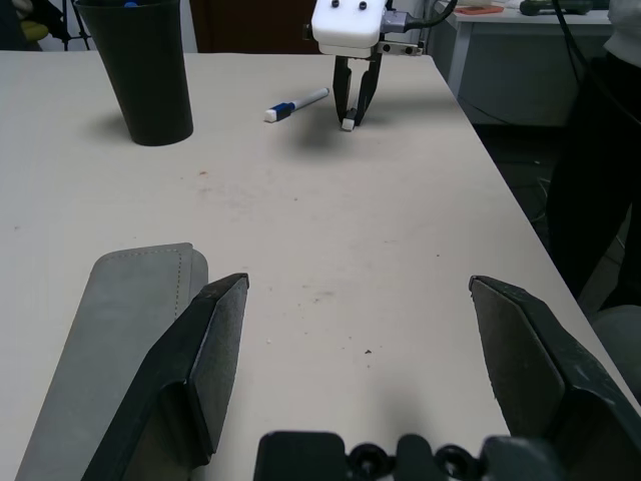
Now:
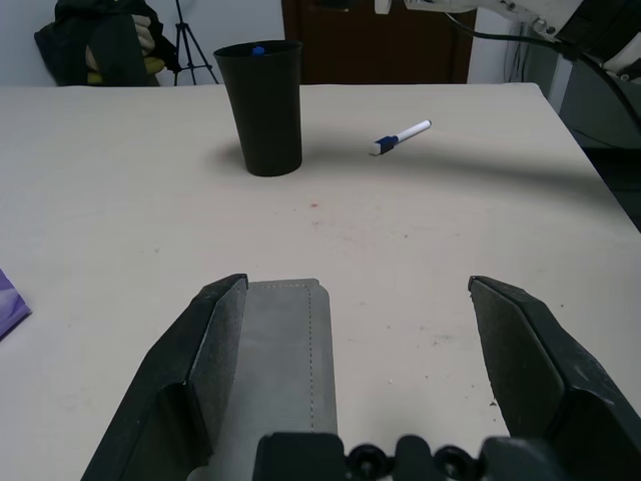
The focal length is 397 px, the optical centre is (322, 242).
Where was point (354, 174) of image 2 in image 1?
[247, 142]
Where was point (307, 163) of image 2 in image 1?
[198, 132]
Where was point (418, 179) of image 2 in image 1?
[312, 145]
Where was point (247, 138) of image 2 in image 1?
[127, 103]
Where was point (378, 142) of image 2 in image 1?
[273, 109]
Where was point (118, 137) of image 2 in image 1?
out of view
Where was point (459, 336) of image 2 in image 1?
[340, 291]
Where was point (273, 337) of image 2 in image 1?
[137, 305]
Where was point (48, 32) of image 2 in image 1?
out of view
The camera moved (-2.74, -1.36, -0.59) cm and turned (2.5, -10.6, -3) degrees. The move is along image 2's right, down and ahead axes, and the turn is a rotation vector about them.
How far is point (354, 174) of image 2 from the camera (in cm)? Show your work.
Same point in image 1: (247, 142)
Lens distortion: small
With the camera's turn undone = (247, 142) rotated by (-2.5, 10.6, 3) degrees = (326, 160)
Shift in x = 326 − 354 = -28 px
Pixels from centre = 326 − 322 = 4 px
Depth = (focal length × move right − pixels from centre × move ahead) ÷ shift = (397 × (-2.74) − 4 × (-0.59)) ÷ (-28) = (-1087.78 − (-2.36)) ÷ (-28) = -1085.42 ÷ (-28) = 38.8 cm
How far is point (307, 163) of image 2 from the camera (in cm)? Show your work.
Same point in image 1: (198, 132)
Lens distortion: small
With the camera's turn undone = (198, 132) rotated by (-2.5, 10.6, 3) degrees = (281, 150)
Shift in x = 281 − 307 = -26 px
Pixels from centre = 281 − 322 = -41 px
Depth = (focal length × move right − pixels from centre × move ahead) ÷ shift = (397 × (-2.74) − (-41) × (-0.59)) ÷ (-26) = (-1087.78 − 24.19) ÷ (-26) = -1111.97 ÷ (-26) = 42.8 cm
